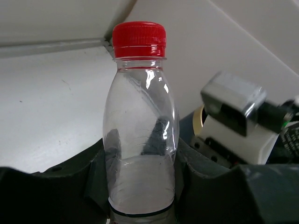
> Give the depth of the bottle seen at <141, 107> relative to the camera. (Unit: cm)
9.5 centimetres or so.
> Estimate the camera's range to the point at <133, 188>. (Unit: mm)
Roughly 98 millimetres from the viewpoint.
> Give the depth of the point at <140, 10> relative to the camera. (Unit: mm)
Estimated at 741 millimetres.
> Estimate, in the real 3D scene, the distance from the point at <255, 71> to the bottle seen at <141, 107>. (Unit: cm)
~64.8 centimetres
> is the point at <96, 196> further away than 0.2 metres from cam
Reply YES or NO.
NO.
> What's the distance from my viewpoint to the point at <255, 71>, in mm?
Roughly 614 millimetres.
